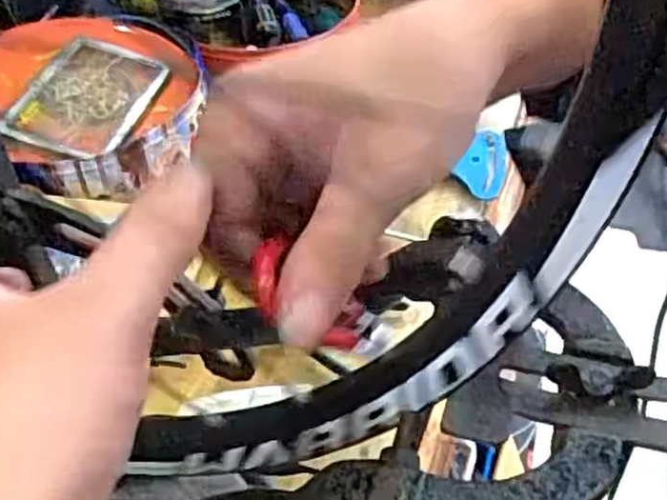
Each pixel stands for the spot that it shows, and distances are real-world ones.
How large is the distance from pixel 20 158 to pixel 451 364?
69.0 cm

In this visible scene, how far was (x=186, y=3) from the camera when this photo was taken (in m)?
1.02

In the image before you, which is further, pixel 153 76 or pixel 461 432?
pixel 153 76

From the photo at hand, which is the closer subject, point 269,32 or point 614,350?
point 614,350

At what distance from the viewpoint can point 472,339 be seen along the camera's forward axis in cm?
21.7

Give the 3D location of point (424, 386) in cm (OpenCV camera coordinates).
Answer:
(2.9, 4.3, 23.9)

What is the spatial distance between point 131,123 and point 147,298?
2.455 feet

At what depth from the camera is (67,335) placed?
6.75 inches

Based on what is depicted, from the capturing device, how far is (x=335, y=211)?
0.752 feet

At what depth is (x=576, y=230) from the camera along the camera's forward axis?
17.7 centimetres

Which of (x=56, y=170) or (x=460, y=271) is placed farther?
(x=56, y=170)

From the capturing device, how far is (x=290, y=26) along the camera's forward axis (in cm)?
110.4

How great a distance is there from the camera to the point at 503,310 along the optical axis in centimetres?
20.4

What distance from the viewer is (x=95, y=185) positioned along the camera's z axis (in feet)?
2.75

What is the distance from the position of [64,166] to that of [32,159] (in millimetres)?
30

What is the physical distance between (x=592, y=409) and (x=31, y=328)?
0.16m

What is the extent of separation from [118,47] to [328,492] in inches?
32.86

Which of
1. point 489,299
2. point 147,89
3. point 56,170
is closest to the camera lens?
point 489,299

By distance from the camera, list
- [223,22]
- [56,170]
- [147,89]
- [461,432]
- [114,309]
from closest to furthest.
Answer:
[114,309] → [461,432] → [56,170] → [147,89] → [223,22]

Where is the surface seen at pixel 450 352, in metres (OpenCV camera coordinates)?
(0.035, 0.031, 0.225)

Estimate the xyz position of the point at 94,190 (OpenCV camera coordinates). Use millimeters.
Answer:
(-254, -64, 841)

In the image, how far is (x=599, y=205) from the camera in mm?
169
